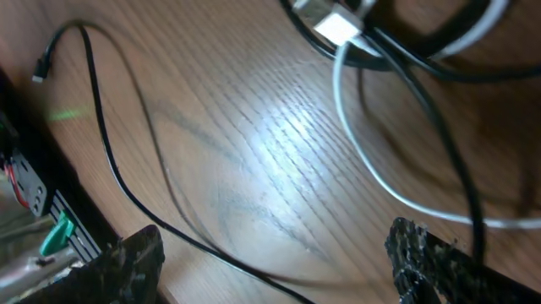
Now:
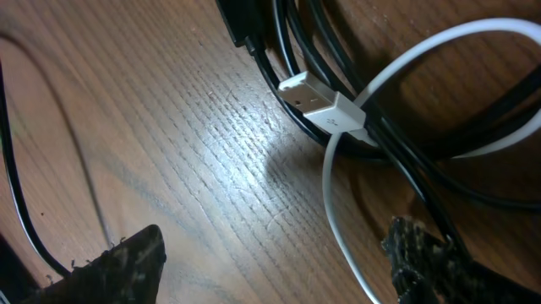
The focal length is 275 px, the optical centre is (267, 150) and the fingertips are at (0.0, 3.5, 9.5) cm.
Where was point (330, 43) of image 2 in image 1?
out of view
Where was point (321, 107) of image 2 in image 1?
[325, 16]
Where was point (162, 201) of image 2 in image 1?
[212, 138]
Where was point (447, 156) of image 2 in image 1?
[437, 49]
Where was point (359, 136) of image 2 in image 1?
[361, 45]
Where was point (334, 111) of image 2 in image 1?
[332, 17]
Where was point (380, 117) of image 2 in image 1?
[374, 26]
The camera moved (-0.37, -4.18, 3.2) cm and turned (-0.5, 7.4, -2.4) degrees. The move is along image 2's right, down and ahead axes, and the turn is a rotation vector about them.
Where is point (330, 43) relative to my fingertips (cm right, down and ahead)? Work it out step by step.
Match in image 1: out of view, so can't triangulate
Depth ~ 9.8 cm
Right of the camera = (x - centre x) * depth / focal length = (330 - 267) * 9.8 / 275 = 2.2 cm
Down from the camera = (y - centre y) * depth / focal length = (43 - 150) * 9.8 / 275 = -3.8 cm
From the fingertips = (right, down, depth) - fingertips = (2.2, -3.8, 9.8) - (0.0, 3.5, 9.5) = (2.2, -7.3, 0.3) cm
Between the fingers? no
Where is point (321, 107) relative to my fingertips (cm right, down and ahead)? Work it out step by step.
Match in image 1: (325, 16)
Lens distortion: small
Without the rotation = (325, 16) rotated by (0.5, -7.4, 2.4) degrees = (294, 17)
Parallax in y = 17 - 107 = -90 px
Pixels from centre = 17 - 150 = -133 px
Depth = (focal length * move down - pixels from centre * move ahead) / parallax = (275 * (-4.18) - (-133) * 3.2) / (-90) = (-1149.5 - (-425.6)) / (-90) = -723.9 / (-90) = 8.0 cm
Right of the camera = (x - centre x) * depth / focal length = (321 - 267) * 8.0 / 275 = 1.6 cm
Down from the camera = (y - centre y) * depth / focal length = (107 - 150) * 8.0 / 275 = -1.3 cm
From the fingertips = (right, down, depth) - fingertips = (1.6, -1.3, 8.0) - (0.0, 3.5, 9.5) = (1.6, -4.8, -1.5) cm
Between the fingers? no
